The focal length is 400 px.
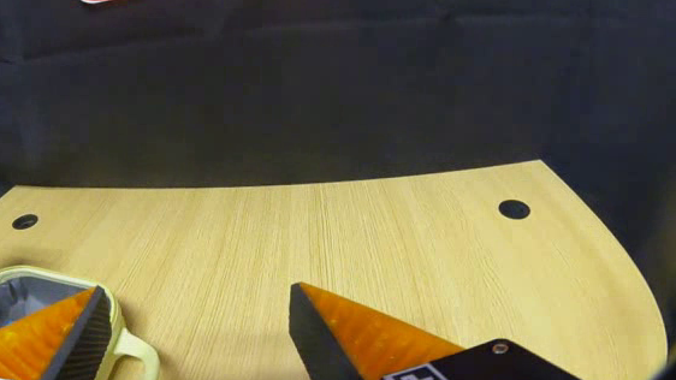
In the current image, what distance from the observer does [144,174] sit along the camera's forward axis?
23.15 inches

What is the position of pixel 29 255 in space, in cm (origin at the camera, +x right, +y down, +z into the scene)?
(-46.1, 14.4, 45.5)

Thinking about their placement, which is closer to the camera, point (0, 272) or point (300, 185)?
point (0, 272)

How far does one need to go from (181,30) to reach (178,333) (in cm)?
42.8

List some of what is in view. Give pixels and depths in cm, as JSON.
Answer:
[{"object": "light wooden table", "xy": [354, 247], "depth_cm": 53.4}]

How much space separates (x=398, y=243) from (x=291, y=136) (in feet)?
0.777

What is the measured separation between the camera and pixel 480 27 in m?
0.475

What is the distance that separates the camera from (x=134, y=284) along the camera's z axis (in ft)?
1.465

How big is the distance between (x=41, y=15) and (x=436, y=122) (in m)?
0.615

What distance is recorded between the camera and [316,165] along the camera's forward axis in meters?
0.611

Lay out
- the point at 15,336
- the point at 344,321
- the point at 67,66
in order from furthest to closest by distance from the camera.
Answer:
the point at 67,66, the point at 344,321, the point at 15,336

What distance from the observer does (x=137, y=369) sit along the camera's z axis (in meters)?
0.331

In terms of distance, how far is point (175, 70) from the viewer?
0.460 meters

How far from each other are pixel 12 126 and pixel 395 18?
65.0 cm

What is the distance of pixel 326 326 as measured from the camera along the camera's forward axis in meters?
0.129

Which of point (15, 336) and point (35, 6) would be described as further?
point (35, 6)

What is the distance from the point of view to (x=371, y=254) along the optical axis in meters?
0.522

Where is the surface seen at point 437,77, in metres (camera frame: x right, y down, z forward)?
(0.152, -0.169, 0.522)
